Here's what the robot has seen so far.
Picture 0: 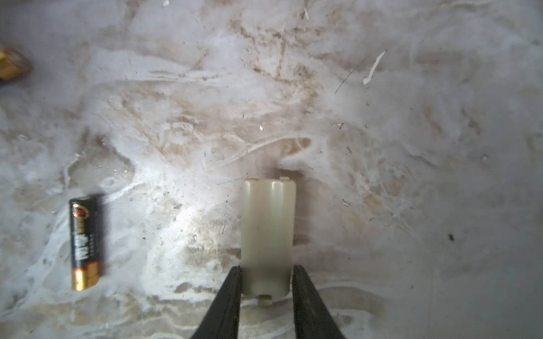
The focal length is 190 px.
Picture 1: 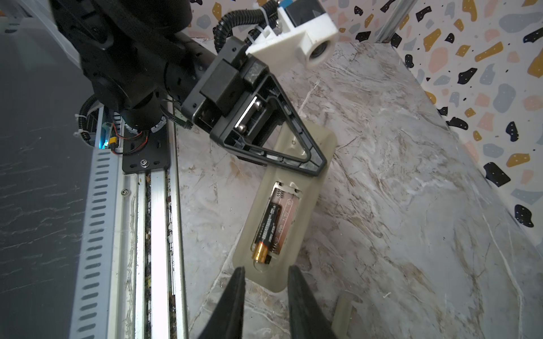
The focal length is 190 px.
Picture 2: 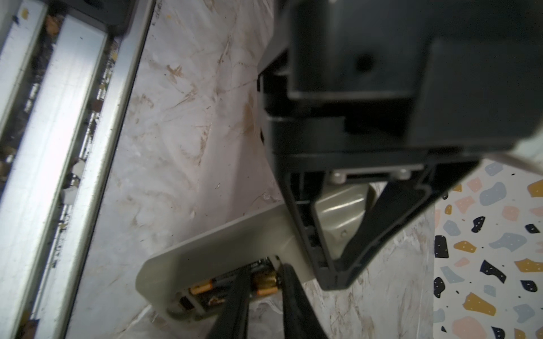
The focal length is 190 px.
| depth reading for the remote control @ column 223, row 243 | 92 mm. |
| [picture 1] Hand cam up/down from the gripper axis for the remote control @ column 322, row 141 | Up. |
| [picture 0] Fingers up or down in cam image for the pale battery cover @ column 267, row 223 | Up. |
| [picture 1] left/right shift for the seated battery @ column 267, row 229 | 2 mm to the right. |
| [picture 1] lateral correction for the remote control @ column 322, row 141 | 48 mm to the right. |
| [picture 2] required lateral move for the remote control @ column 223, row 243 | Left. |
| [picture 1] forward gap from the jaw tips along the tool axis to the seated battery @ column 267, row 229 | 51 mm. |
